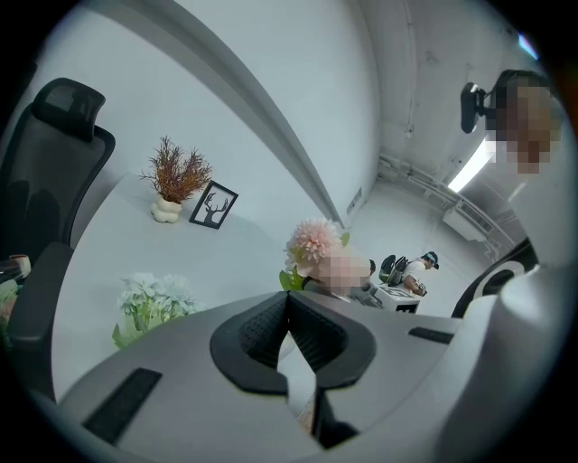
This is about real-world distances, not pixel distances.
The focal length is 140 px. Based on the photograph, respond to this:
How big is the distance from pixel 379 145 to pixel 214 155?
269.4cm

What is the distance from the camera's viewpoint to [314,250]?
6.13 inches

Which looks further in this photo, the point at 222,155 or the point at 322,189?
the point at 322,189

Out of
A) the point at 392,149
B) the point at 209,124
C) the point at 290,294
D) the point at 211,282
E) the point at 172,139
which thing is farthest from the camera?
the point at 392,149

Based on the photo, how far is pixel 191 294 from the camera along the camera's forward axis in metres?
0.156

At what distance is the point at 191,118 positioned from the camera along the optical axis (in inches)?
19.41

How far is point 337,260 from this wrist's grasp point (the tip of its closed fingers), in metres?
0.071

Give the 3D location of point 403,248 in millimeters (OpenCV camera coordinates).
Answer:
(2475, 408, 2383)

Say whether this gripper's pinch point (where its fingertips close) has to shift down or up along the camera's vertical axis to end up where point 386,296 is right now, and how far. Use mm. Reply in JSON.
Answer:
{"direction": "down", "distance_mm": 47}

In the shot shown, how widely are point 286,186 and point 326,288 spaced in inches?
47.21

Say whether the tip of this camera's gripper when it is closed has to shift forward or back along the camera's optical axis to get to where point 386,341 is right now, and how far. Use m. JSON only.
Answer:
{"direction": "back", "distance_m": 0.069}

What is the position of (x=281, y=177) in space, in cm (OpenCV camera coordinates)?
(-5.1, -45.1, 115.0)

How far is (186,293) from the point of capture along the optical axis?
149mm

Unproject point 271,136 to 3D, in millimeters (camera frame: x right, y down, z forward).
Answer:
(-113, -667, 864)

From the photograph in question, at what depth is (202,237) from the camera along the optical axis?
1.602 feet

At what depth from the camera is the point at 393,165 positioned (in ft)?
7.098

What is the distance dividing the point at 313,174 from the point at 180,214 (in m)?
1.197

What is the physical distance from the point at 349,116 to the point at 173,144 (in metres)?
1.486

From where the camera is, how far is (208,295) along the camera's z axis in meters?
0.287

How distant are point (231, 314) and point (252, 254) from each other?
1.957 ft

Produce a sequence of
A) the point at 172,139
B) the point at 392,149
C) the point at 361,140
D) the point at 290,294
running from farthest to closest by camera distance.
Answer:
the point at 392,149
the point at 361,140
the point at 172,139
the point at 290,294

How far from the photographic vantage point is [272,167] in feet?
3.373

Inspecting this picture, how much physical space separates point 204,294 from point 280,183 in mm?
1072

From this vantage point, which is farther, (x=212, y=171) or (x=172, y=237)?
(x=212, y=171)

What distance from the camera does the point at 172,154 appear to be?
0.323 meters

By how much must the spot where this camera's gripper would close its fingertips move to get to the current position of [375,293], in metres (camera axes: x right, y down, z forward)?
(0.138, 0.053, 0.081)

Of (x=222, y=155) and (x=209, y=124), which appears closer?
(x=209, y=124)
